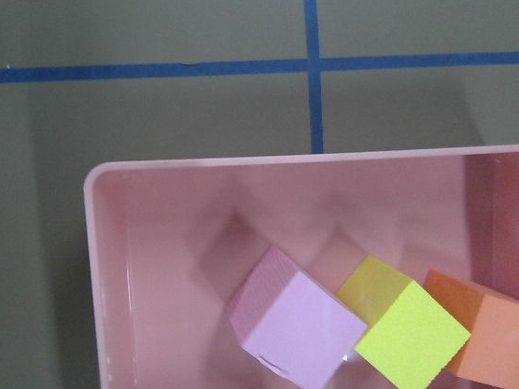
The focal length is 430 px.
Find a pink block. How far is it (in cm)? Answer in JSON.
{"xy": [300, 332], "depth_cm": 26.2}
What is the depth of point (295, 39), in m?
0.33
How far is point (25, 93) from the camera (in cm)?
30.8
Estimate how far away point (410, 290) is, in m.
0.27
